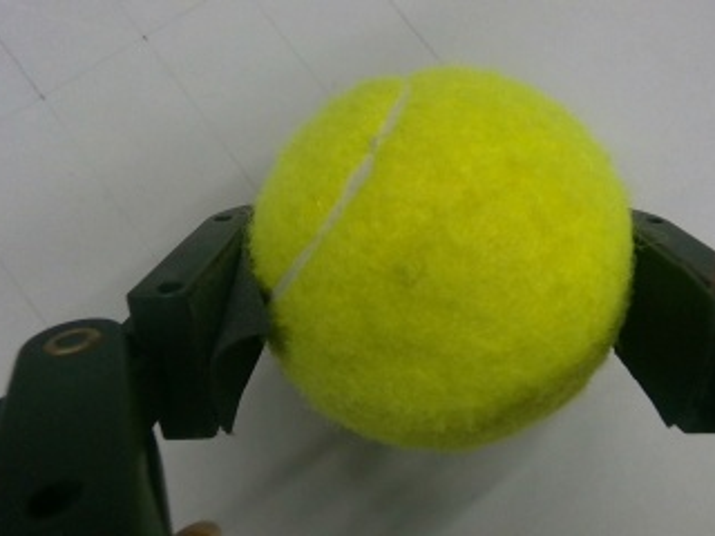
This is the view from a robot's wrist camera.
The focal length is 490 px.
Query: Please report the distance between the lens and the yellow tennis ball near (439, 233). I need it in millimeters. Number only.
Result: 57
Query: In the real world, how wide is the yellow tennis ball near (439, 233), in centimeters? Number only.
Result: 5
